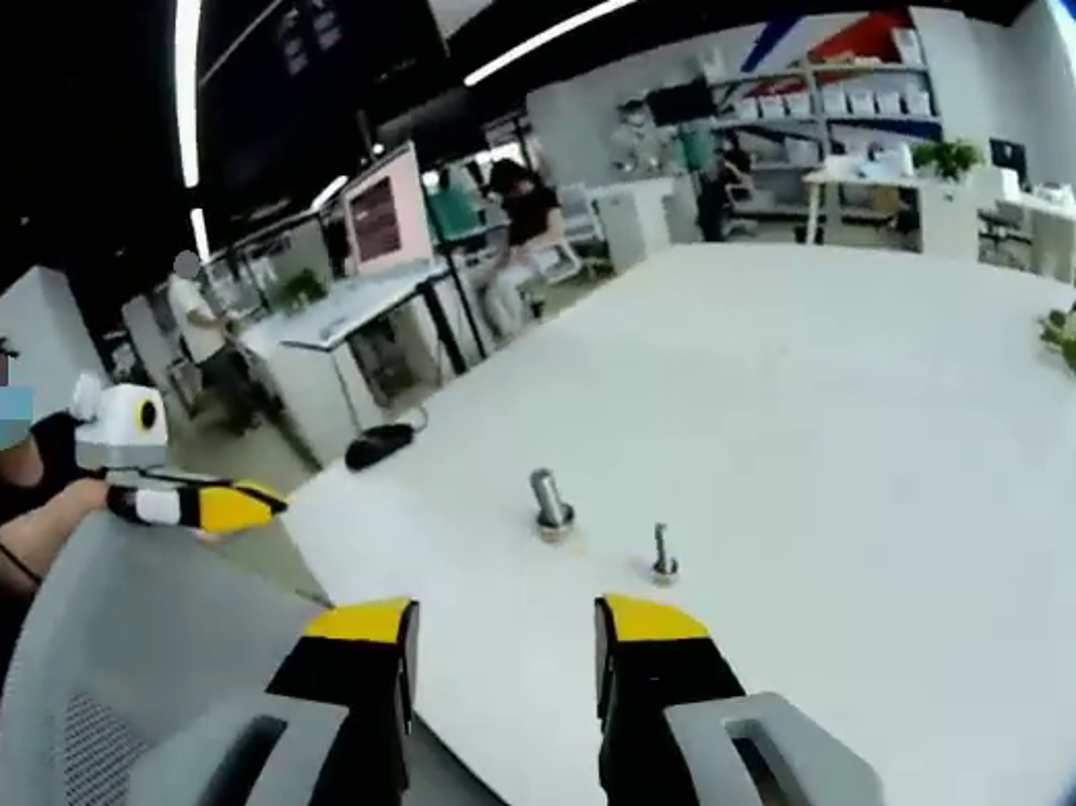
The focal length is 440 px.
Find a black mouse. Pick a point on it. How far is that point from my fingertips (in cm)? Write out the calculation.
Where the fingertips would meet: pixel (527, 583), depth ≈ 12.8 cm
Black mouse: pixel (374, 443), depth ≈ 59.9 cm
Forward = object depth - fingertip depth = 59.9 - 12.8 = 47.1 cm
Right of the fingertips ≈ -17.4 cm
Down from the fingertips ≈ -0.2 cm
Total distance = sqrt(forward^2 + right^2 + down^2) = sqrt(47.1^2 + (-17.4)^2 + (-0.2)^2) = 50.2 cm
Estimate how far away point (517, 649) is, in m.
0.286
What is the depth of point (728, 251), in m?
0.971
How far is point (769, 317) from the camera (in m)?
0.595
